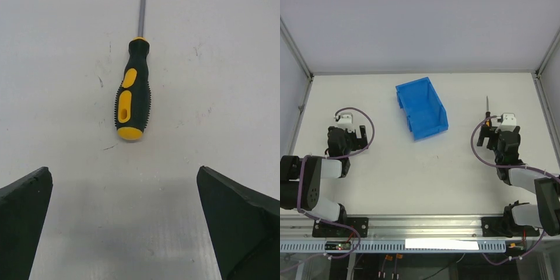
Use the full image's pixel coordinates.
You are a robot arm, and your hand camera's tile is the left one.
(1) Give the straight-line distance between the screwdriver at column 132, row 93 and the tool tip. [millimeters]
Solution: 79
